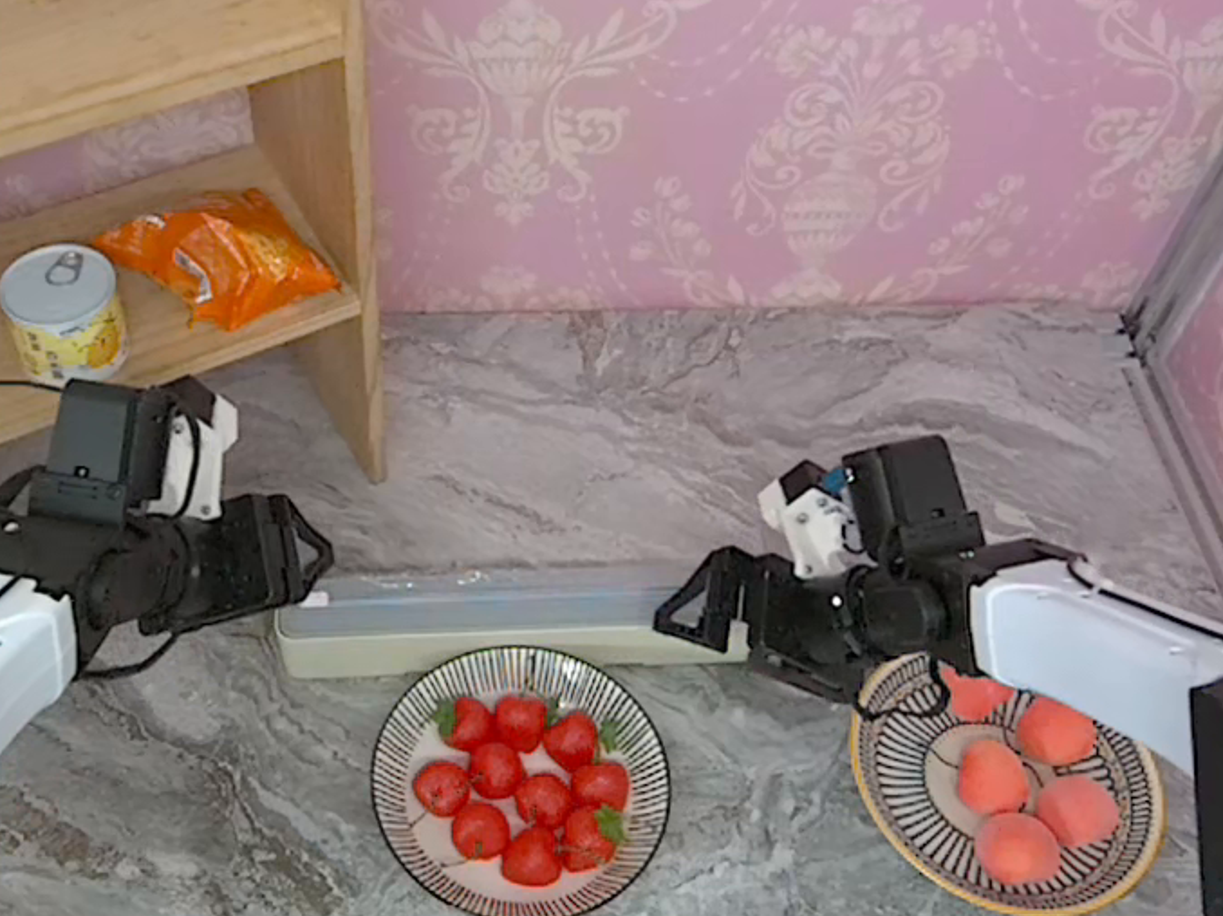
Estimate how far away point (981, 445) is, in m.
1.140
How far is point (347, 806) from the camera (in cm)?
93.6
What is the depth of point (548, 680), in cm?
96.9
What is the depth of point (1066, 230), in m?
1.194
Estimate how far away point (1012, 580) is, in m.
0.686
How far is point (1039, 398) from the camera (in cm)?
117.4
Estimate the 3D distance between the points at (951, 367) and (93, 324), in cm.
76.1
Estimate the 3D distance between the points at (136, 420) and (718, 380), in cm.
64.3
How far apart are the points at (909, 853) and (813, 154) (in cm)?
56.4
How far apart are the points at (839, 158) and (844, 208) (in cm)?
6.0
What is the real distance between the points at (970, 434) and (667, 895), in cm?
50.0
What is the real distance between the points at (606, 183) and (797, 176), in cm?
16.3
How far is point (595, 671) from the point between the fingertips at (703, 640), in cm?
8.0
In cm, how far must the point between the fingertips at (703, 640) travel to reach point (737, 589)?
9.7
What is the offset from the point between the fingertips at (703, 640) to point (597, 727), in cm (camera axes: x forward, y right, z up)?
-0.7, -7.6, -6.0
